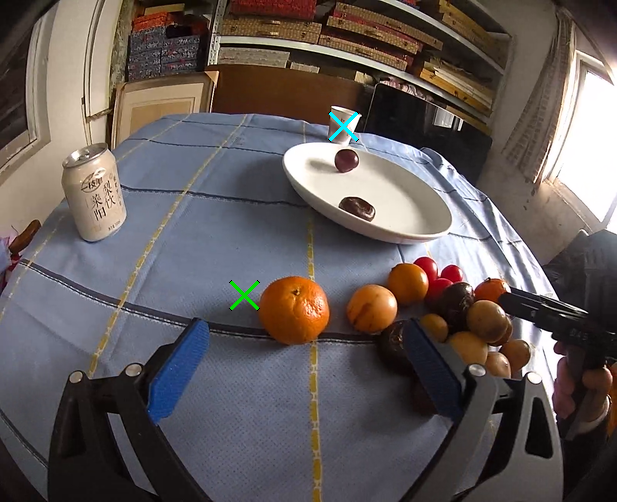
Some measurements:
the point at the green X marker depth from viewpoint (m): 0.182
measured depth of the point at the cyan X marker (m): 0.475
